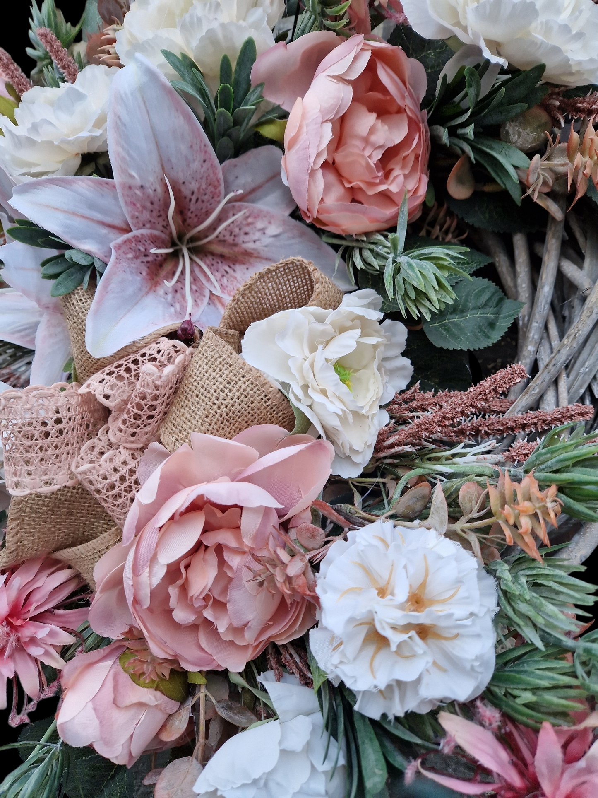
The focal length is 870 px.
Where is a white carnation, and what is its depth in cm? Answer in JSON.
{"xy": [403, 620], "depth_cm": 30.2}
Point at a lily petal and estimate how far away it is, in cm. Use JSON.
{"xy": [159, 151], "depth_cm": 37.8}
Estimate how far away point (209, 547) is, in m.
0.343
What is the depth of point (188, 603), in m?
0.341
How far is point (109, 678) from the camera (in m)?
0.356
